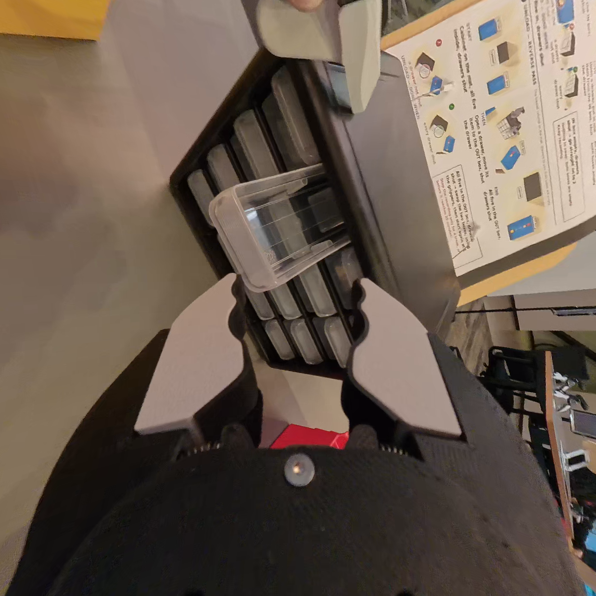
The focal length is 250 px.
Need depth of the surface at (437, 13) from the camera. Use cm. Return JSON.
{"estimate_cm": 26.8}
What depth does the camera see the surface at (331, 292) at (cm)? Return JSON.
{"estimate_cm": 22.3}
Compute the depth of the surface at (444, 372) in camera coordinates. Use cm. Return JSON.
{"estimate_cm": 7.5}
What's the camera depth reading for the surface at (263, 322) (cm)? Return JSON.
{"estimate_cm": 32.6}
When you look at this photo, can you tell me which of the two, the surface at (30, 246) or the surface at (450, 28), is positioned farther away from the camera that took it? Return JSON.
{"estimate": "surface at (450, 28)"}
what is distance between the surface at (30, 246) and the surface at (331, 292)
Use cm. Return JSON.
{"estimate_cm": 25.5}
I'd like the distance from the camera to the surface at (293, 134). Use cm. Return JSON.
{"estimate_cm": 16.2}
What is the true 3D distance from the surface at (444, 372) to the surface at (263, 322) (cm)? Return JSON.
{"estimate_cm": 26.7}
